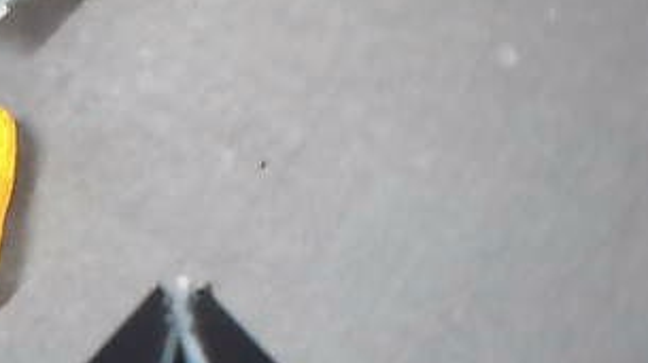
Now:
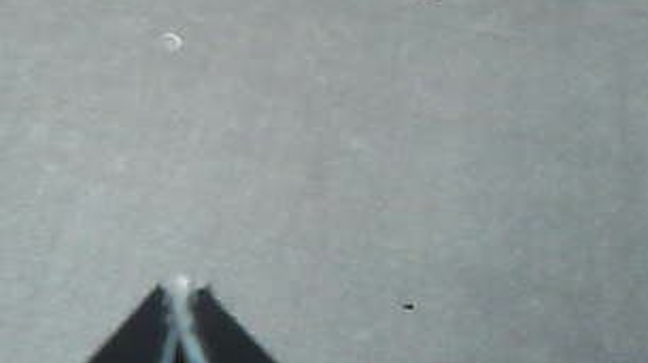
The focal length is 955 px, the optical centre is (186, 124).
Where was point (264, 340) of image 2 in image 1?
out of view
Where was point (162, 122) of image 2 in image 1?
[476, 132]
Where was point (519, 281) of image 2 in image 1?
out of view
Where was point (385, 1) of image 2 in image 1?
out of view
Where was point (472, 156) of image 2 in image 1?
out of view
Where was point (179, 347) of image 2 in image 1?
on the gripper
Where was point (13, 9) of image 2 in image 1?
out of view
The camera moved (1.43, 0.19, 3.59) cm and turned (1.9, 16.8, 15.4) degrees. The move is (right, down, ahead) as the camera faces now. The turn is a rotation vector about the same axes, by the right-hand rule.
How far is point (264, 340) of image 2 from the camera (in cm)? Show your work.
Match in image 1: out of view, so can't triangulate
Depth by eye ≈ 48.9 cm
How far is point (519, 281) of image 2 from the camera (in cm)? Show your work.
Match in image 1: out of view, so can't triangulate
Depth by eye ≈ 51.9 cm
